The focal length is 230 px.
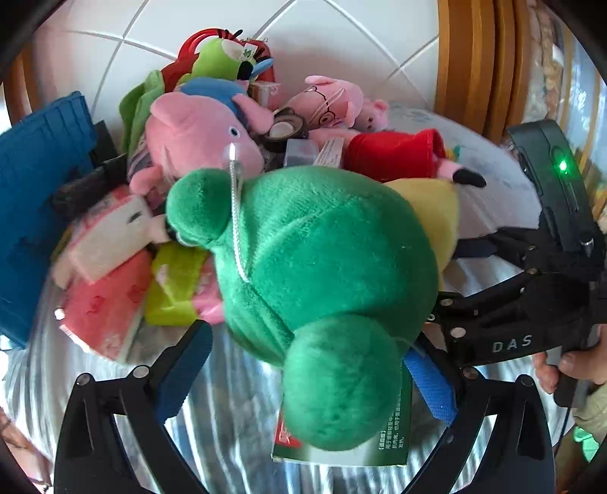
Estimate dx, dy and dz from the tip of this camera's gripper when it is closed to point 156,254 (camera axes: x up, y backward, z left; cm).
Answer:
(3.7, -6.2, 13.7)

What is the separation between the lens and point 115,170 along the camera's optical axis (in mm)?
167

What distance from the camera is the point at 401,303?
0.253 feet

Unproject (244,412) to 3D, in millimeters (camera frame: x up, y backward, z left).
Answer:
(-109, -134, 40)

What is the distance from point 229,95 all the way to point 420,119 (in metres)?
0.563

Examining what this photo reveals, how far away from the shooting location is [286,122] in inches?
8.55

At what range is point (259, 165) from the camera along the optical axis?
0.625 ft

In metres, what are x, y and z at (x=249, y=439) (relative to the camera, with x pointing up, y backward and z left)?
(-0.125, -0.120, 0.035)

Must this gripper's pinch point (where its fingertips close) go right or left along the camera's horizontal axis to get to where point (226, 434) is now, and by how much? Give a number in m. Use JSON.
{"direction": "left", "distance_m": 0.052}

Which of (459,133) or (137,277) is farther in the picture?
(459,133)

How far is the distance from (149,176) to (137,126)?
0.079 m

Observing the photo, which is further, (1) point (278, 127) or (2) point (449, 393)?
(1) point (278, 127)

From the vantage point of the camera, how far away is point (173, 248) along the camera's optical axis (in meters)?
0.192

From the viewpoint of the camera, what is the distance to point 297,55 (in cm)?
49.7

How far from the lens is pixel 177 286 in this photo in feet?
0.564

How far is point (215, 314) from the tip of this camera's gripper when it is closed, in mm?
71

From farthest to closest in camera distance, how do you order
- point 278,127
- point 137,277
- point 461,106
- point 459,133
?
point 461,106 → point 459,133 → point 278,127 → point 137,277

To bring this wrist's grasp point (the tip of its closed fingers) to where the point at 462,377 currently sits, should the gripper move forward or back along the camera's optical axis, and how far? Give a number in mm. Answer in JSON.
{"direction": "back", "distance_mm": 64}

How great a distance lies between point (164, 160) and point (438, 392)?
0.718ft

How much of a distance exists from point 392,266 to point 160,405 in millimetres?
98

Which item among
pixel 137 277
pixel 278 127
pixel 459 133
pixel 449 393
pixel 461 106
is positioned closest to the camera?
pixel 449 393

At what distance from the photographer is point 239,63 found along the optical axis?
289mm

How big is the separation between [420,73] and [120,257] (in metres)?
0.923

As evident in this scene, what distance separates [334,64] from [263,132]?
573 mm

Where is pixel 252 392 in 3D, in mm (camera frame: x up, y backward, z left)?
(-97, -143, 35)

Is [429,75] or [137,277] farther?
[429,75]

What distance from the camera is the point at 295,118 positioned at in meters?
0.221
